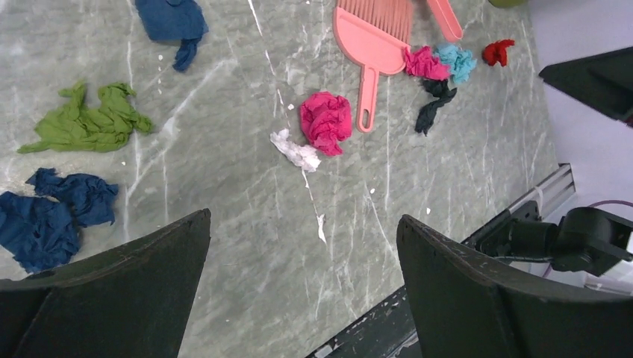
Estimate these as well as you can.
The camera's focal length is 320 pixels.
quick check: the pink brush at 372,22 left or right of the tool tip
right
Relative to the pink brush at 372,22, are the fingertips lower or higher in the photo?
lower
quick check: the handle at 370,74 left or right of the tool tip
right
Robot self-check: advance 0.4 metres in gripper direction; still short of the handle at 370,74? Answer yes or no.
no
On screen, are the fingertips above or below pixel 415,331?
above
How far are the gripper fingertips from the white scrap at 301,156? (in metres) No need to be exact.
0.19 metres
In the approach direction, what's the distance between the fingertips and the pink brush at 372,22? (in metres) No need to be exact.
0.32 metres
